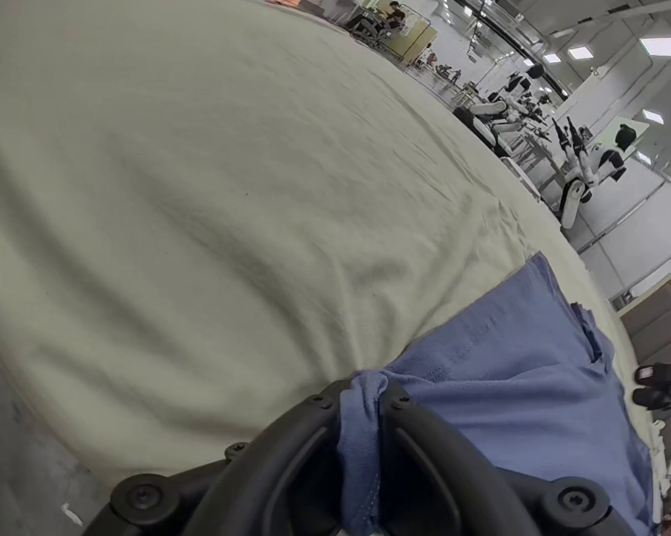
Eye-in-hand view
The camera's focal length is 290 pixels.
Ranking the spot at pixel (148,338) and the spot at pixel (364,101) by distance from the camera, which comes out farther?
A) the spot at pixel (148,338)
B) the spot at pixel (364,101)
B
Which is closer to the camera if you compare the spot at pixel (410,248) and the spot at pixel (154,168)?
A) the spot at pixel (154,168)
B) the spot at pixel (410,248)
A
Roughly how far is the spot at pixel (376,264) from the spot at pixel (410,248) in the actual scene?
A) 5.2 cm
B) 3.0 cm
A
